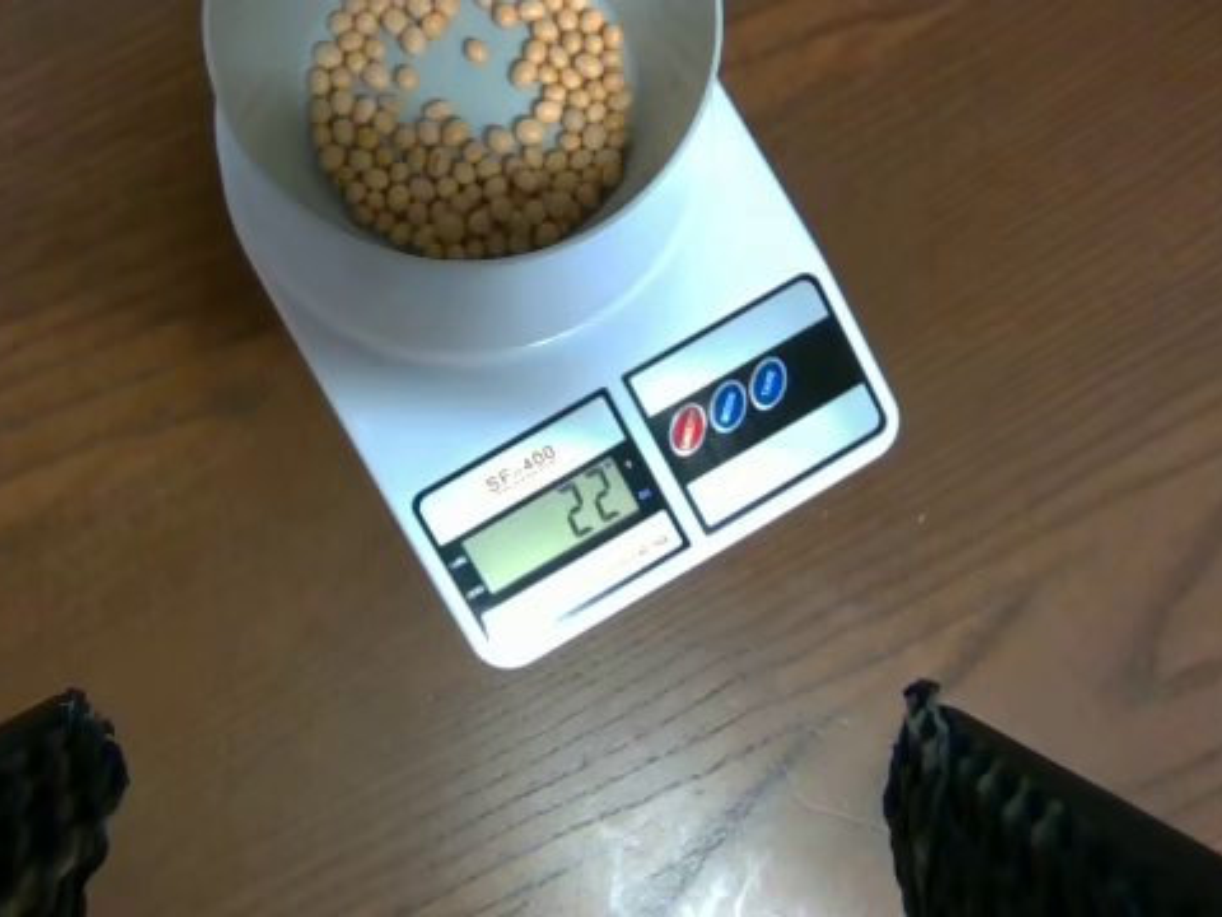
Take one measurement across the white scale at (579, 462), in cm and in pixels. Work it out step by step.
Physical size ≈ 15.1 cm
Edge pixels: (363, 456), (795, 211)
Apparent size = √((795 − 363)² + (456 − 211)²) = 497 px
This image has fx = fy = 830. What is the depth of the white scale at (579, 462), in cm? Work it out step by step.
Depth = focal length × physical size / apparent size = 830 × 15.1 / 497 = 25.2 cm
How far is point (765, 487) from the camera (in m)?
0.26
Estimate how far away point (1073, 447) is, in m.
0.28
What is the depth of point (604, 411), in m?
0.25
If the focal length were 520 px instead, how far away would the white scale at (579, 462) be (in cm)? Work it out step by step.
Depth = focal length × physical size / apparent size = 520 × 15.1 / 497 = 15.8 cm
